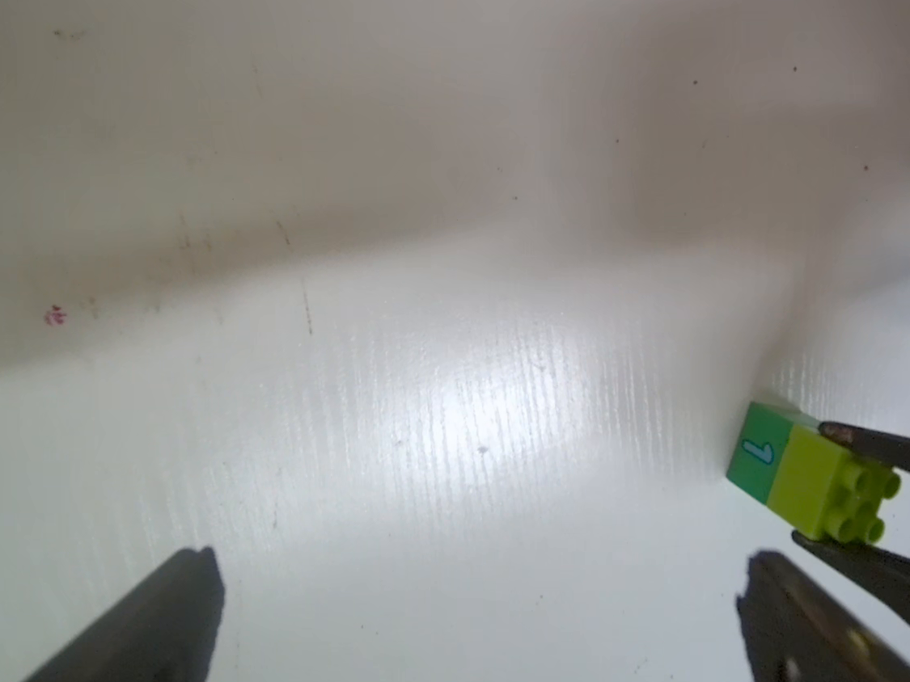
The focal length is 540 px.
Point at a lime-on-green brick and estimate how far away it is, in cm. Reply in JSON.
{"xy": [831, 490], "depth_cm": 18.7}
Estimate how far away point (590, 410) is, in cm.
19.0
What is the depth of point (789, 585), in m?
0.08
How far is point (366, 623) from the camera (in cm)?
17.5
